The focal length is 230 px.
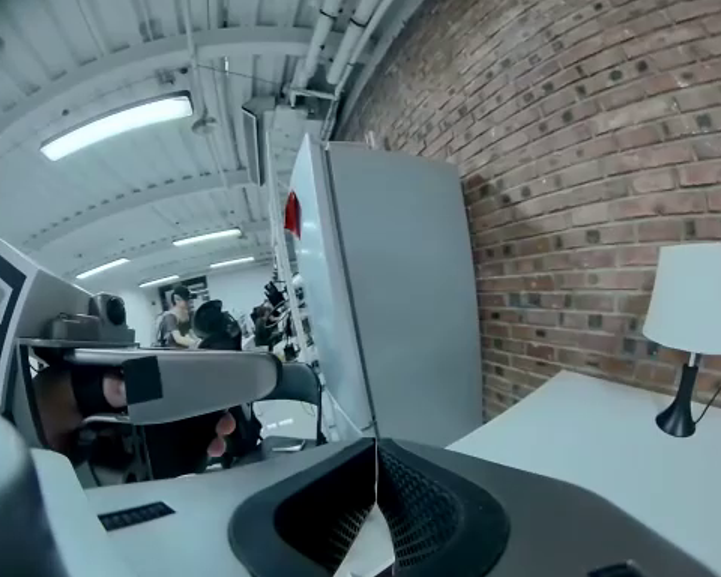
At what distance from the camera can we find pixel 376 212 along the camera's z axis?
649mm

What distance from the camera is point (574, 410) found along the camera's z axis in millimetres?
354

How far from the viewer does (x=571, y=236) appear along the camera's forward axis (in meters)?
0.503

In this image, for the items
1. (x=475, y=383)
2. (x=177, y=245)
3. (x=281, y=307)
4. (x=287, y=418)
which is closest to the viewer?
(x=475, y=383)

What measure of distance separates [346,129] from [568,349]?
2.142 m

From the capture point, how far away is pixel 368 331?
2.034 feet

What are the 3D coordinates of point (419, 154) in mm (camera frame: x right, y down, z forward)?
(280, -676, 1061)

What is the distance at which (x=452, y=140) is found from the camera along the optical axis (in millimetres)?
856

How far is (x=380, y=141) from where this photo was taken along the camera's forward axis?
1327 millimetres

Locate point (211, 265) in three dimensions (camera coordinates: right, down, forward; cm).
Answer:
(-296.2, -53.6, 421.0)

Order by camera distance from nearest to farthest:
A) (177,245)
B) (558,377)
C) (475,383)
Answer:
(558,377) → (475,383) → (177,245)

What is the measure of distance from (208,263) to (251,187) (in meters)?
2.013

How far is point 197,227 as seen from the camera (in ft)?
12.432

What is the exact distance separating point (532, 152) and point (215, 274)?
509.0cm

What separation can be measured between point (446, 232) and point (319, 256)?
0.430m

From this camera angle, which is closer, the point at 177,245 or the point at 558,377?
the point at 558,377

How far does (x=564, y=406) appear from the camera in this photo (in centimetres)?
38.3

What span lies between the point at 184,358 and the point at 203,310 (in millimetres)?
1147

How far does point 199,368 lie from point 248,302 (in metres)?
5.044

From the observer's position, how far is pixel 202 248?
4.029m

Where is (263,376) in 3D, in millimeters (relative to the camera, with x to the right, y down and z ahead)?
(-51, 44, 108)

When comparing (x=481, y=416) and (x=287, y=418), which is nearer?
(x=481, y=416)

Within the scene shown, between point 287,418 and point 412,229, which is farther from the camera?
point 287,418
